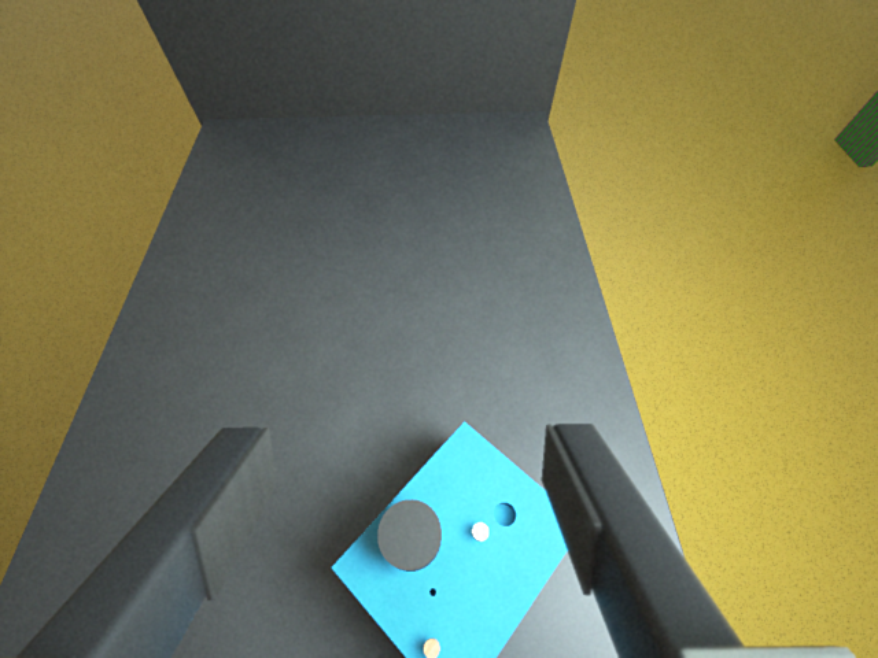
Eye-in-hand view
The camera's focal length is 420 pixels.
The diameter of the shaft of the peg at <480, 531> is 1.3 centimetres.
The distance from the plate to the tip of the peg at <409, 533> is 3.0 centimetres.
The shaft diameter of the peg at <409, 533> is 5.0 centimetres.
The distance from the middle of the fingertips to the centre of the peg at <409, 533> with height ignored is 1.5 centimetres.
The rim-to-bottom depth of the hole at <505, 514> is 1.2 centimetres.
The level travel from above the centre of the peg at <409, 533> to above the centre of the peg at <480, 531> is 5.7 centimetres.
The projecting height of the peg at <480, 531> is 1.0 centimetres.
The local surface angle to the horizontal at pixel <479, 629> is 0 deg.
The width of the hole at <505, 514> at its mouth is 2.0 centimetres.
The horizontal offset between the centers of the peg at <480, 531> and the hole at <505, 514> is 2.7 centimetres.
